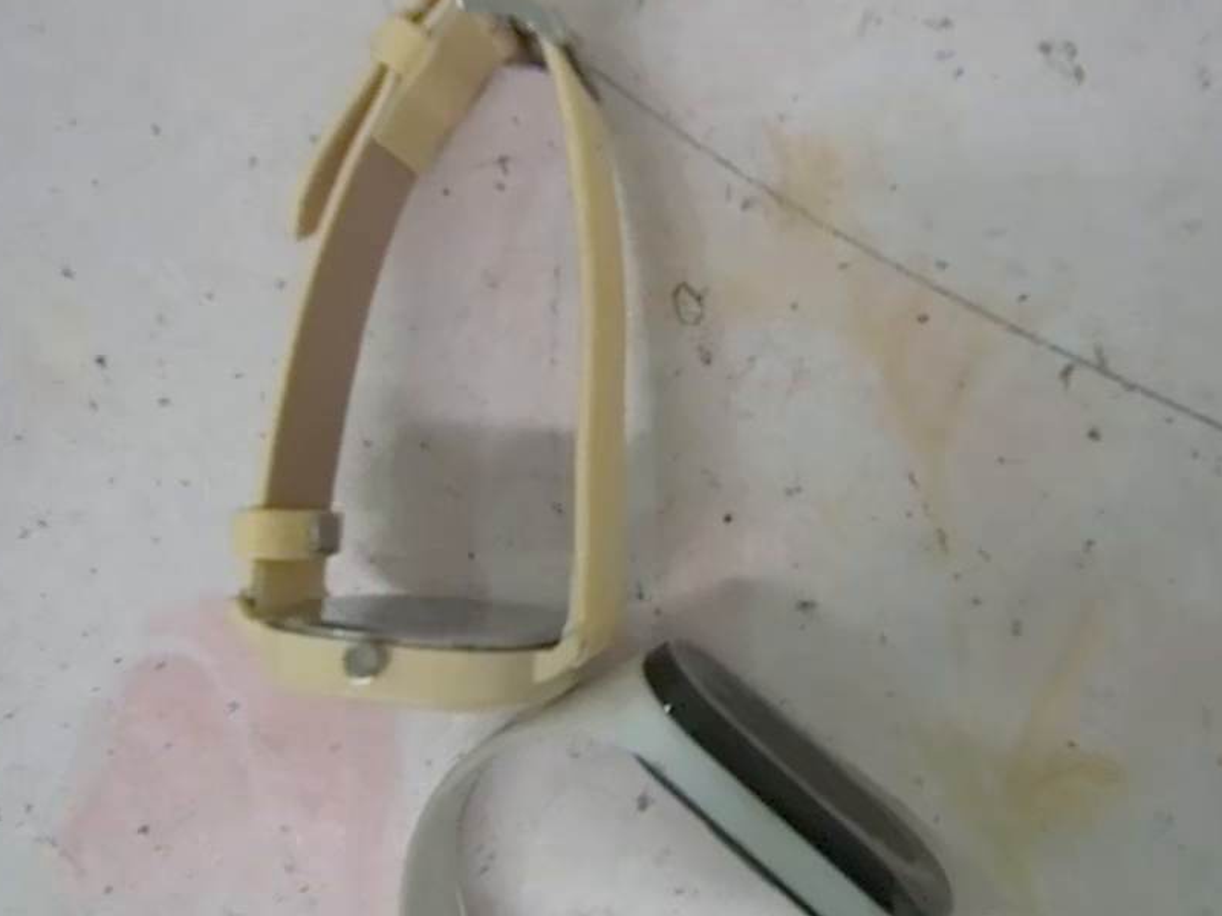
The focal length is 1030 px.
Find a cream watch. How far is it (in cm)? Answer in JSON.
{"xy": [406, 649], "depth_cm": 10.5}
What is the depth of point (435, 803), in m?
0.128
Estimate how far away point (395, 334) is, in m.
0.136
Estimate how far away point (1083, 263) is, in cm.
12.2
